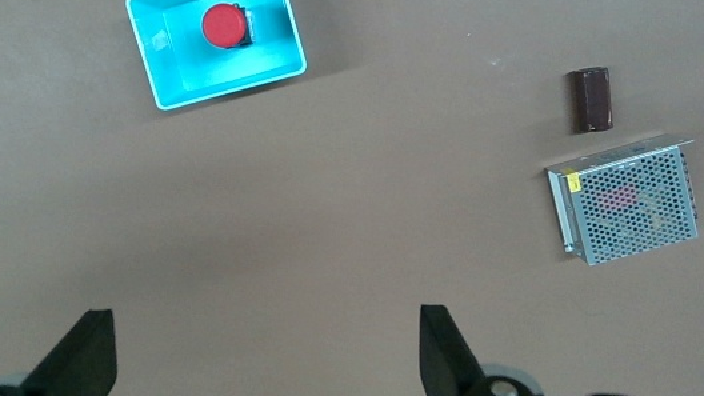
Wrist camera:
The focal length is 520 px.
**Could you estimate how far the red button is from the camera, in cm? Round it.**
45

**For my lab report, what is the width of the red button, in cm? Round it.**
4

